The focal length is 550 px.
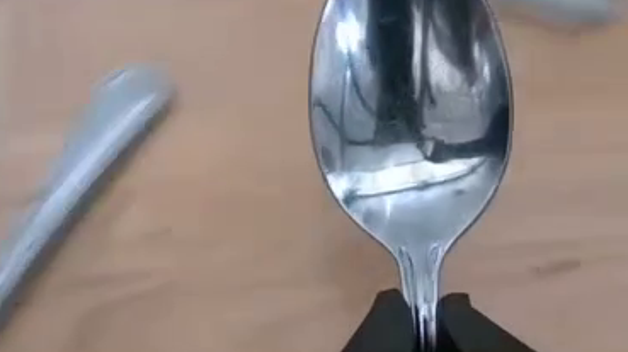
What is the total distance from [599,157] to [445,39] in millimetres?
95

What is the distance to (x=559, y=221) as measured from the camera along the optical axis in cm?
16.0

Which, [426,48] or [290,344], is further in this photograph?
[290,344]

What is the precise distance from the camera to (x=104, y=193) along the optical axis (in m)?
0.170

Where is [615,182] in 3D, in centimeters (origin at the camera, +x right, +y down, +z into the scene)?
(9.4, 0.2, 16.5)

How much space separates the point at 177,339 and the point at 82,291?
3.1 centimetres

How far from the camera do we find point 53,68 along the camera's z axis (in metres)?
0.189

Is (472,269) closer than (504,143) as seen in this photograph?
No

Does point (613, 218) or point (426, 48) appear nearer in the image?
point (426, 48)

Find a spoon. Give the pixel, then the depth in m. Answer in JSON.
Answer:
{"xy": [411, 84], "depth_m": 0.104}

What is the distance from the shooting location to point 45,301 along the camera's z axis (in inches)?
6.17

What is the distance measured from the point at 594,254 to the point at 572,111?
0.161ft

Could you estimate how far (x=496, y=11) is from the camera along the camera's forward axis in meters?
0.194

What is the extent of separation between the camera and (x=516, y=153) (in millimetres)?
170

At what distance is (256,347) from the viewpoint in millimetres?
149

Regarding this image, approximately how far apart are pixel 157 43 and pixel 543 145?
0.131 meters

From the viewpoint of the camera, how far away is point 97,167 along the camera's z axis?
6.71 inches

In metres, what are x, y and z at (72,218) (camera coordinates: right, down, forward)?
(-0.070, 0.013, 0.166)
